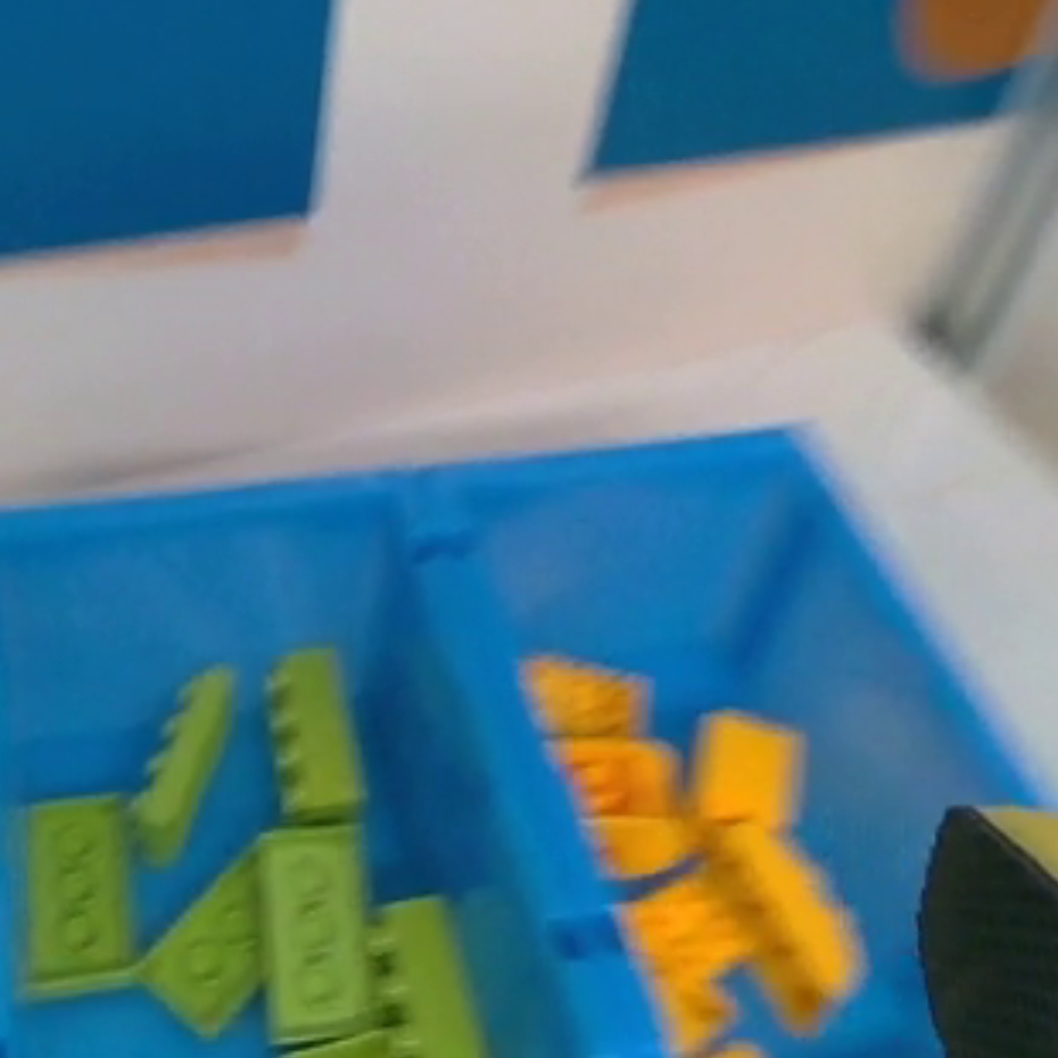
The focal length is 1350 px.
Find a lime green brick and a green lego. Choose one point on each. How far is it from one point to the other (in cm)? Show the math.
Lime green brick: at (308, 861), depth ≈ 43.7 cm
Green lego: at (186, 759), depth ≈ 45.3 cm
Offset in the image plane ≈ 5.2 cm
Depth offset = 45.3 - 43.7 = 1.6 cm
Total distance = √(offset in the image plane² + depth offset²) = √(5.2² + 1.6²) = 5.4 cm
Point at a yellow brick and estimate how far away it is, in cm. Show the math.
Pixel: (745, 776)
Edges: (693, 763), (798, 774)
Size in the image = √((798 - 693)² + (774 - 763)²) = 106 px
Real size ≈ 3.9 cm
Distance = focal length × real size / size in the image = 1350 × 3.9 / 106 = 49.7 cm
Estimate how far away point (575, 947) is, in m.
0.343
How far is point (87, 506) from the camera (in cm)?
43.0
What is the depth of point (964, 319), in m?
0.754
